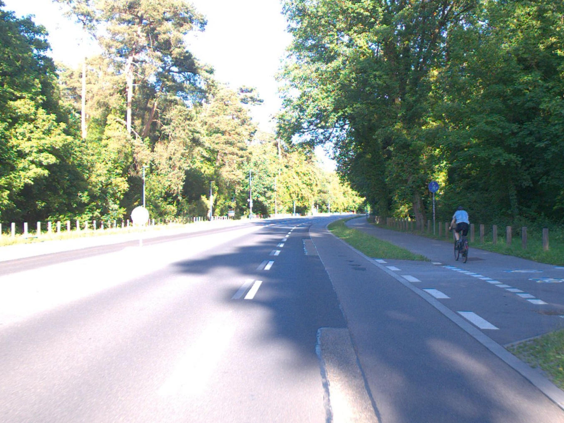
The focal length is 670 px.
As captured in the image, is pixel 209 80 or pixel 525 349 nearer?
pixel 525 349

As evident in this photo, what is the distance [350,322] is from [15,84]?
34.5 metres

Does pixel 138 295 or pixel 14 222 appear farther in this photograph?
pixel 14 222

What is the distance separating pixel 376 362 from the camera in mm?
6897

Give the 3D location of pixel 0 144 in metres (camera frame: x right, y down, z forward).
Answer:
(-15.28, -3.47, 37.84)

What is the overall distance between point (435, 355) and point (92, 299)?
6.94m

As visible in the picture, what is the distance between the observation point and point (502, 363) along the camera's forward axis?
22.4 feet

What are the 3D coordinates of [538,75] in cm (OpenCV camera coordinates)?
(1095, -553, 2811)

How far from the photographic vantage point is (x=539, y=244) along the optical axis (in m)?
23.8

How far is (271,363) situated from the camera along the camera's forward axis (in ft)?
22.7

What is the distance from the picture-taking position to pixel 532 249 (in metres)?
21.4

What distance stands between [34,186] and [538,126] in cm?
2743

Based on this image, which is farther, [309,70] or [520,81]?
[309,70]

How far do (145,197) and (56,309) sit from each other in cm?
5608

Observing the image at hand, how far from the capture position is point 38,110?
40.7 meters

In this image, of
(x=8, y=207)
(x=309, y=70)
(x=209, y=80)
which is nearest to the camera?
(x=8, y=207)

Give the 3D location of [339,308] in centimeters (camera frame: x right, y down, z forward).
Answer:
(92, 149, 1080)

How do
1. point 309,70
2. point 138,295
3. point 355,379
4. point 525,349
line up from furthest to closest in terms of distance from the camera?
point 309,70 > point 138,295 > point 525,349 > point 355,379

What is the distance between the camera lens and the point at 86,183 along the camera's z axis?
49.4m

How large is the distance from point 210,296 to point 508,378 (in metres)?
6.96

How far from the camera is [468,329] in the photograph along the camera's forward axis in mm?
8749

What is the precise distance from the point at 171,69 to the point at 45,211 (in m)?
27.4

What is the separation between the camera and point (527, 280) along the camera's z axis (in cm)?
1444
